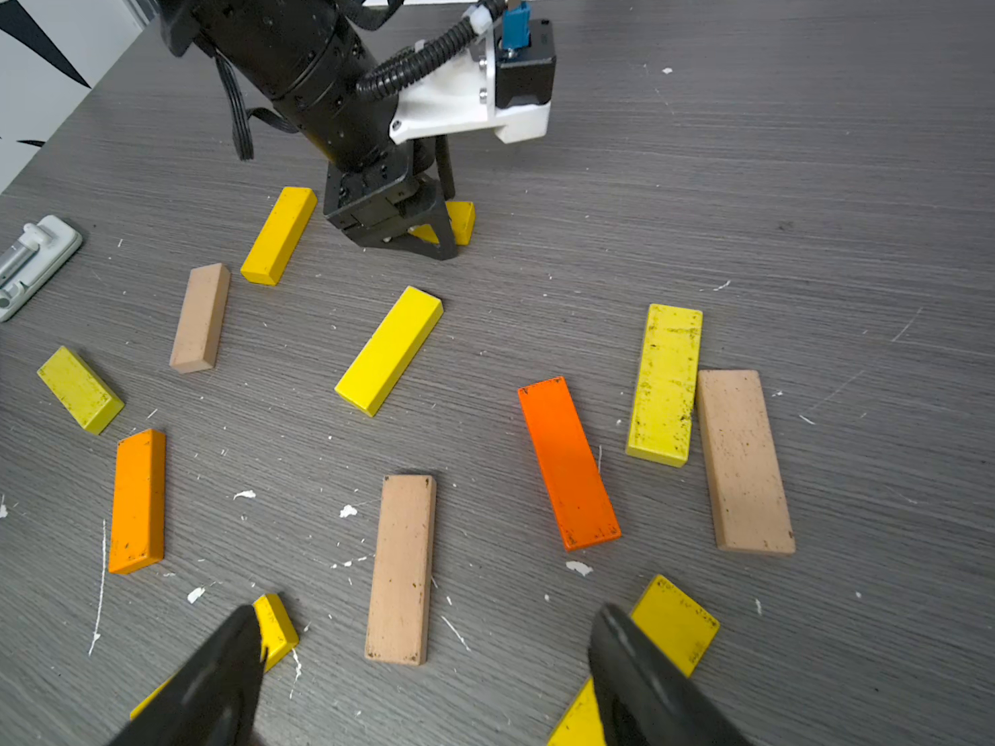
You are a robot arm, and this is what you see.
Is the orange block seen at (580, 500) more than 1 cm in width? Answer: Yes.
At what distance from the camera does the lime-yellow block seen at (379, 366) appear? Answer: 30.2 cm.
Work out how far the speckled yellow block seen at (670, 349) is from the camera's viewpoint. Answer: 26.0 cm.
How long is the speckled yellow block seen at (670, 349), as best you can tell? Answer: 8.9 cm.
